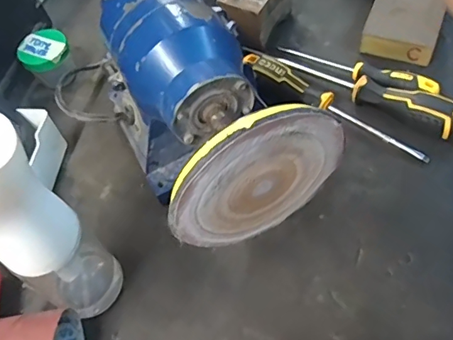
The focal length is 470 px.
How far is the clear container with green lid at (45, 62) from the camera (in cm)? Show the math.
Edges: (28, 34), (67, 73)
Physical span ≈ 5.8 cm
Span in the image = √((67 - 28)² + (73 - 34)²) = 55 px
Distance = focal length · physical span / span in the image = 470 · 5.8 / 55 = 49.6 cm
